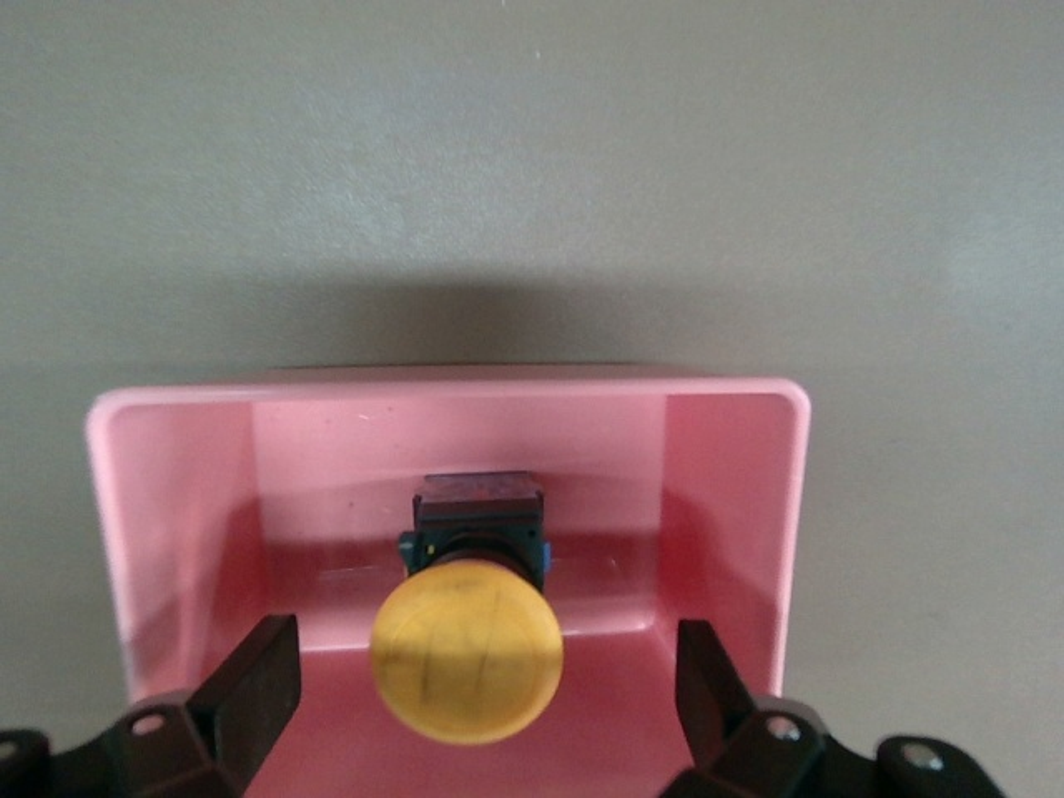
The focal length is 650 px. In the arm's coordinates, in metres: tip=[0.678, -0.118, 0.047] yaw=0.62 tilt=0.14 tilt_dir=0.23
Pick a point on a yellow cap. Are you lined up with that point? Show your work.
Yellow cap: pixel (467, 639)
Where the gripper would land: (493, 635)
Error right in the picture ≈ -0.007 m
Error up in the picture ≈ 0.021 m
Picture right, in the arm's axes = (cos(yaw), sin(yaw)) = (cos(0.62), sin(0.62)) = (0.814, 0.581)
Picture up, in the arm's axes = (-sin(yaw), cos(yaw)) = (-0.581, 0.814)
Move = error right × picture right + error up × picture up = -0.007 × (0.814, 0.581) + 0.021 × (-0.581, 0.814) = (-0.018, 0.013) m
Goal = tip + move = (0.678, -0.118) + (-0.018, 0.013) = (0.660, -0.105) m
Distance to move = √((-0.018)² + 0.013²) = 0.022 m
Lined up (within 0.02 m)? 0.022 ≥ 0.02, so no
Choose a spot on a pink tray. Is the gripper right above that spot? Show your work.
Pink tray: pixel (253, 497)
Where the gripper would land: (493, 635)
Error right in the picture ≈ -0.067 m
Error up in the picture ≈ 0.028 m
Picture right, in the arm's axes = (cos(yaw), sin(yaw)) = (cos(0.62), sin(0.62)) = (0.814, 0.581)
Picture up, in the arm's axes = (-sin(yaw), cos(yaw)) = (-0.581, 0.814)
Move = error right × picture right + error up × picture up = -0.067 × (0.814, 0.581) + 0.028 × (-0.581, 0.814) = (-0.071, -0.016) m
Goal = tip + move = (0.678, -0.118) + (-0.071, -0.016) = (0.607, -0.134) m
Distance to move = √((-0.071)² + (-0.016)²) = 0.073 m
Lined up (within 0.02 m)? 0.073 ≥ 0.02, so no
